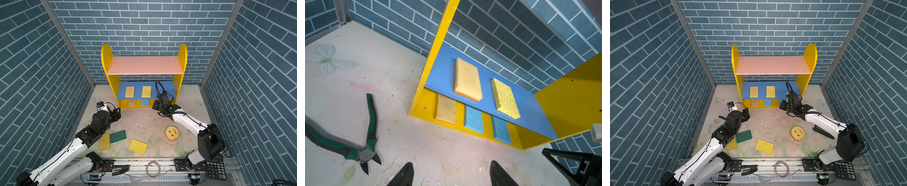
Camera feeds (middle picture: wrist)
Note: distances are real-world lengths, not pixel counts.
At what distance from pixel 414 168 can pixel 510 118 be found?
0.928 feet

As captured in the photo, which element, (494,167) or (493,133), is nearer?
(494,167)

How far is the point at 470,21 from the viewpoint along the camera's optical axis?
18.03 inches

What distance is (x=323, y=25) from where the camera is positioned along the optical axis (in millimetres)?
401

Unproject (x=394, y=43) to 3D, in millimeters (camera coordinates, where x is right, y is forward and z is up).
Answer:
(-251, 479, 192)

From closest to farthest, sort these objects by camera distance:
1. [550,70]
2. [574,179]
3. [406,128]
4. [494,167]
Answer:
[494,167] → [574,179] → [406,128] → [550,70]

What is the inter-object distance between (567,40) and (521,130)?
39.4 centimetres

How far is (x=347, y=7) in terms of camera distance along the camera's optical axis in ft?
1.44

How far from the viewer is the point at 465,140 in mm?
371

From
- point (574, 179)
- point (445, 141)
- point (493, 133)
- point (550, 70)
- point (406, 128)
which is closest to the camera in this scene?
point (574, 179)

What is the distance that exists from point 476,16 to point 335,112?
1.692ft

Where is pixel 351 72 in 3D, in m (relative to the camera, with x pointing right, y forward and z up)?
(-0.297, 0.318, 0.054)

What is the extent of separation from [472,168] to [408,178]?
30.9cm

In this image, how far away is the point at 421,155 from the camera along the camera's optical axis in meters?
0.28

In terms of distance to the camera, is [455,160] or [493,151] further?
[493,151]

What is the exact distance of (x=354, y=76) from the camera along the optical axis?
1.040ft

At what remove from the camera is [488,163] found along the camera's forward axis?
1.188 feet

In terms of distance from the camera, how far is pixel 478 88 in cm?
28.1

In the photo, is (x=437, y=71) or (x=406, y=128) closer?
(x=437, y=71)

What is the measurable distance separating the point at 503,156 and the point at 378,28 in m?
0.72

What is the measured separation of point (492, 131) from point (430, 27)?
1.564 feet

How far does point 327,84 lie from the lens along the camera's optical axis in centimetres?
27.1

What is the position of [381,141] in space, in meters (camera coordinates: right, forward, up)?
(-0.174, 0.255, -0.110)
